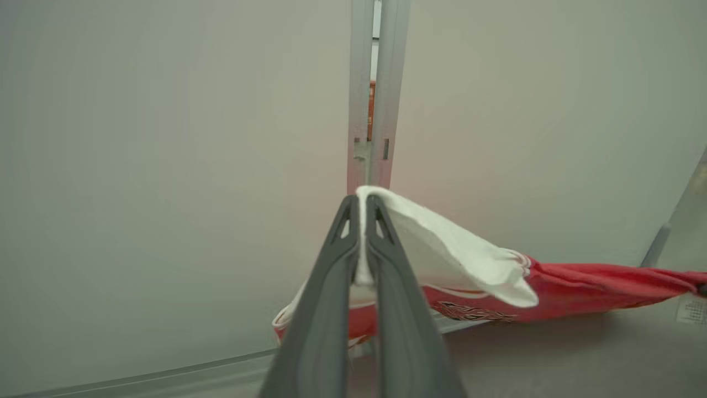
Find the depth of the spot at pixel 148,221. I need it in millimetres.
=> 399
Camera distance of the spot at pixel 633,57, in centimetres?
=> 46.4
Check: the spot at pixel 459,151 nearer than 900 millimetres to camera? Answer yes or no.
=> Yes.
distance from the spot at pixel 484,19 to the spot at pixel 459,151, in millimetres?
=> 198
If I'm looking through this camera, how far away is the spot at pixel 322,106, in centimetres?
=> 38.8
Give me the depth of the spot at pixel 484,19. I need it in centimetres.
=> 38.7
